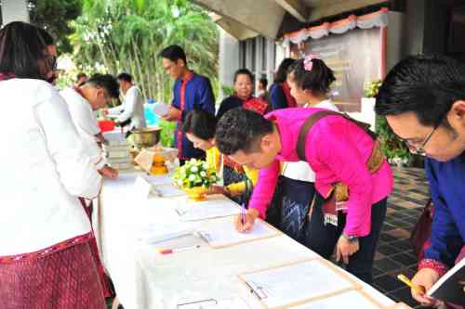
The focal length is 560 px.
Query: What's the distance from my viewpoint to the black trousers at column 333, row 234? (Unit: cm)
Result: 193.3 cm.
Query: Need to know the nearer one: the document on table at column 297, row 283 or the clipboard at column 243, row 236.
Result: The document on table.
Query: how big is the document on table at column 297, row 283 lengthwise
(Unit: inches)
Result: 11.4 in.
